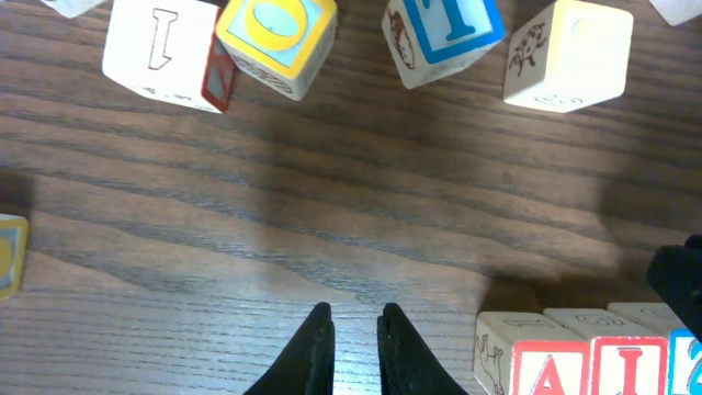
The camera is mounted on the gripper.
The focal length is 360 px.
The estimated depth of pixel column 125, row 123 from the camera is 13.6 centimetres.
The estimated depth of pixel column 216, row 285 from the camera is 14.1 centimetres.
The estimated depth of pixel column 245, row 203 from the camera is 14.2 centimetres.
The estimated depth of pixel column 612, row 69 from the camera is 12.3 centimetres.
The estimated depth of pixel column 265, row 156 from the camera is 14.2 centimetres.
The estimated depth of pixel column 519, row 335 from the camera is 12.9 centimetres.
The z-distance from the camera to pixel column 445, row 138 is 14.9 centimetres.
